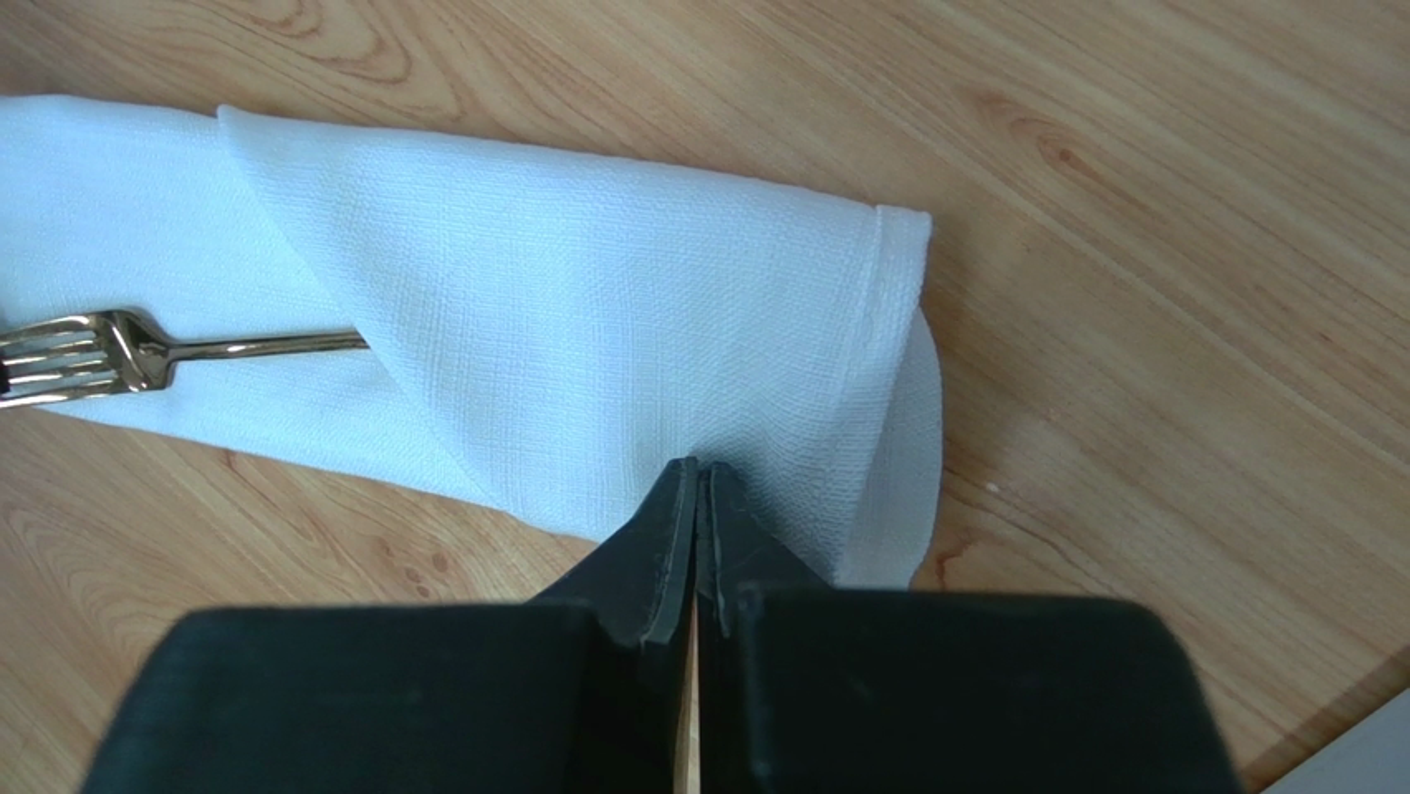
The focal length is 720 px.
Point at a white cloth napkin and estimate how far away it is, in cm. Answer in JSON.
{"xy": [624, 315], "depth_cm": 14.4}
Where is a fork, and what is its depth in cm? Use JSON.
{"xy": [100, 354], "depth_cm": 19.2}
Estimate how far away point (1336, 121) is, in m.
0.116
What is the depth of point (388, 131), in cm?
16.1
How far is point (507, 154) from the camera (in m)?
0.150
